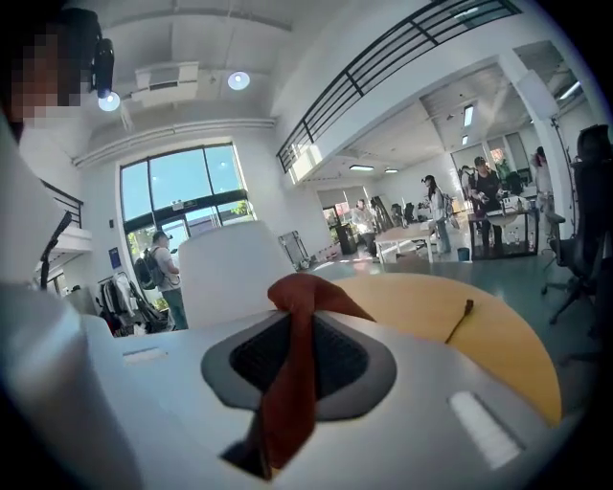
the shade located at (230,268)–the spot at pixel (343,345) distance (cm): 13
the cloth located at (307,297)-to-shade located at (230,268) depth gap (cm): 4
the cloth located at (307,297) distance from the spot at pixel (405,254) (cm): 336
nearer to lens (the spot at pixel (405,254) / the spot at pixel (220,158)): spot at pixel (405,254)
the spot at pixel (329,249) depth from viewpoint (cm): 433
